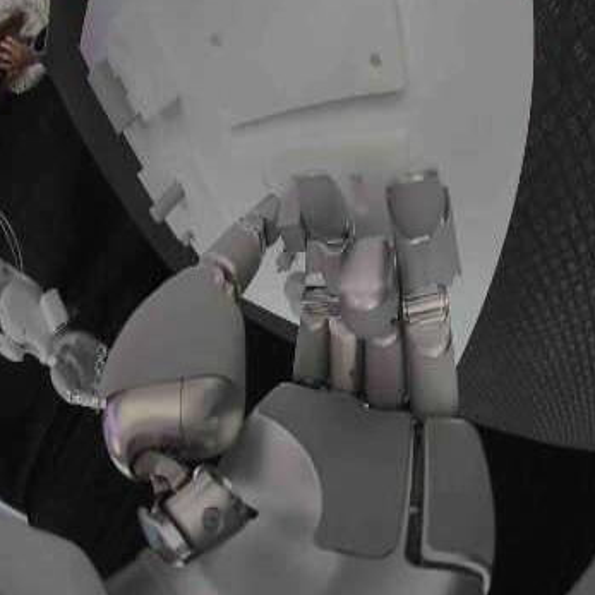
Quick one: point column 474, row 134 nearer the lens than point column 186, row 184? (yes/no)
yes
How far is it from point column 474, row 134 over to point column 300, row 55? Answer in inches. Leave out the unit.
3.0
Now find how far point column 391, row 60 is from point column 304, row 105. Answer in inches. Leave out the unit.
1.7
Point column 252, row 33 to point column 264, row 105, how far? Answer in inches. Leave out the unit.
1.2
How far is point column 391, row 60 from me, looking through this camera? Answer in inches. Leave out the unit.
2.5
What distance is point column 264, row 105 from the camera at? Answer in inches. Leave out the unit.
4.0
